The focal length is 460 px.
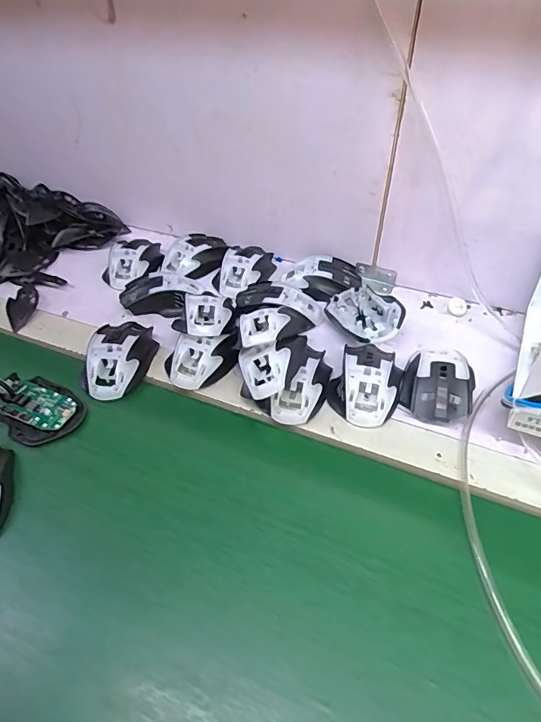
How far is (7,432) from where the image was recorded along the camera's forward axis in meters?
0.475

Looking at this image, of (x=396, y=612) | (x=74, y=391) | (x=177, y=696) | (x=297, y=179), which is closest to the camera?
(x=177, y=696)

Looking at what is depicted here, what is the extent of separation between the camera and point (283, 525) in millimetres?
411

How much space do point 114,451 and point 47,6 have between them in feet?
1.968

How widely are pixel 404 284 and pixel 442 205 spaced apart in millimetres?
129

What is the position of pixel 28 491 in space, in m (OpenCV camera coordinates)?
(-0.227, 0.123, 0.428)

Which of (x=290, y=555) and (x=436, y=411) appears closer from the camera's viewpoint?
(x=290, y=555)

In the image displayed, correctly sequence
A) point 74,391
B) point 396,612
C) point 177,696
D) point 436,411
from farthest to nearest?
point 74,391, point 436,411, point 396,612, point 177,696

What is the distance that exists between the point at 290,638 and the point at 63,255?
2.102 feet

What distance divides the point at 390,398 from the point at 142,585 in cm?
29.3

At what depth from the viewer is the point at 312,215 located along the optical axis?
65.2cm

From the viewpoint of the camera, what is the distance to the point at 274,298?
58.5cm

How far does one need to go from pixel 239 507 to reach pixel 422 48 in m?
0.491

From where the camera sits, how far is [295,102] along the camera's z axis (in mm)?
540

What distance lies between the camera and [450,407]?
46.6 centimetres

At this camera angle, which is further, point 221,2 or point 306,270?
point 306,270

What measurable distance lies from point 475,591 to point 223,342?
1.129ft

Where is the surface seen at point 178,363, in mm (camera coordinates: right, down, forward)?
(-106, 3, 521)

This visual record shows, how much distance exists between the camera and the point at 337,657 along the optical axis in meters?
0.336

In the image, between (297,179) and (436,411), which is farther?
(297,179)

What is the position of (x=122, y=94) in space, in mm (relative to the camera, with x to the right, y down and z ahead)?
(-206, -370, 634)

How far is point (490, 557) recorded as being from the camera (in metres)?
0.380

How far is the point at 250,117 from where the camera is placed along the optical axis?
1.891 ft
